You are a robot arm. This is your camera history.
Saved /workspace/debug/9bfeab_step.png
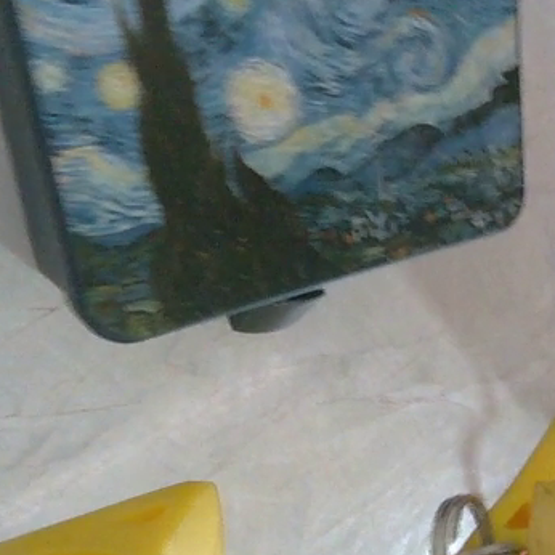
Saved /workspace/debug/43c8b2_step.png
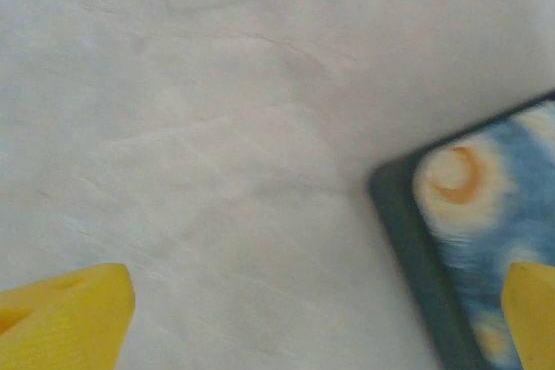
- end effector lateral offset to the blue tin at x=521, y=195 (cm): right 7
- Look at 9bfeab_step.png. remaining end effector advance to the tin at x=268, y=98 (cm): 12
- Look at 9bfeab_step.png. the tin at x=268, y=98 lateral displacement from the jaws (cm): left 3
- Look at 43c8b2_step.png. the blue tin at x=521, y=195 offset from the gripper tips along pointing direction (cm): 4
